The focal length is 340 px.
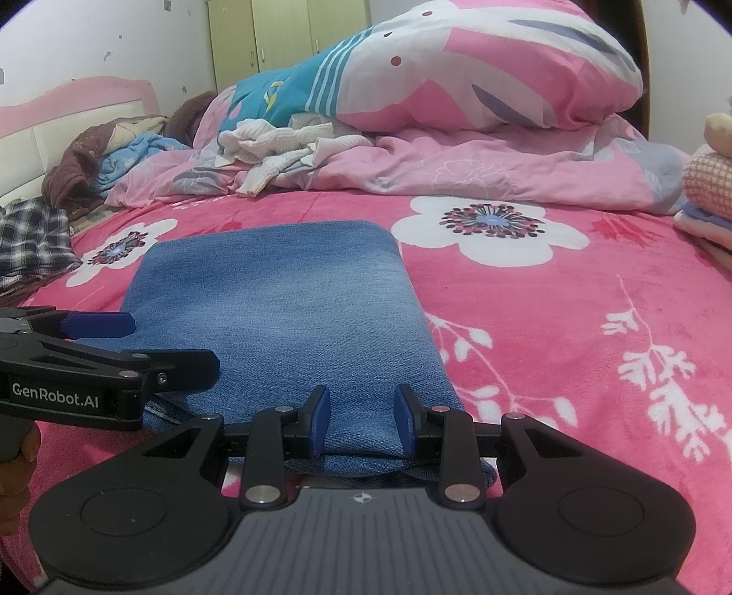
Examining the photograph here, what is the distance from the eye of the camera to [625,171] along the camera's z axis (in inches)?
17.07

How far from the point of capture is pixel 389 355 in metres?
0.179

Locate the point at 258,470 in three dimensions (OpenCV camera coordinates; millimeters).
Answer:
(-22, 32, 64)

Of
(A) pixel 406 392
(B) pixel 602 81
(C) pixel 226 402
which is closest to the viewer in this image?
(A) pixel 406 392

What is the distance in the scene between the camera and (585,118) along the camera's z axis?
50.4 cm

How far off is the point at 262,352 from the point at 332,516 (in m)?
0.137

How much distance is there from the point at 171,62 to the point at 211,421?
7.095ft

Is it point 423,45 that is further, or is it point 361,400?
point 423,45

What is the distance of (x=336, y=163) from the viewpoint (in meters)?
0.553

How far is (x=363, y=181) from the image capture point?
0.515 m

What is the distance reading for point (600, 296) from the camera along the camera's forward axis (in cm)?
24.0

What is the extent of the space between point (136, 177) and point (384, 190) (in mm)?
752

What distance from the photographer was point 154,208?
0.690 m

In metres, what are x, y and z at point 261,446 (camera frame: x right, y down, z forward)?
(-0.024, 0.031, 0.074)

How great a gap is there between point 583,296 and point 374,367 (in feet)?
0.642

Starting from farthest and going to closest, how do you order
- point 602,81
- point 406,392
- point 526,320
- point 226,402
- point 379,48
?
1. point 379,48
2. point 602,81
3. point 526,320
4. point 226,402
5. point 406,392

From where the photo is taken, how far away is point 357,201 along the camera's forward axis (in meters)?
0.501

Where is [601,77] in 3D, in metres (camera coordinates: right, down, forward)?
(0.443, -0.442, 0.401)

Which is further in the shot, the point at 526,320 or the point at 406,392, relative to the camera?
the point at 526,320

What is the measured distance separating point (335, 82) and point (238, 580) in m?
0.776

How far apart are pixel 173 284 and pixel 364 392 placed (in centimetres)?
17.6

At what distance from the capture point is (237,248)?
262mm
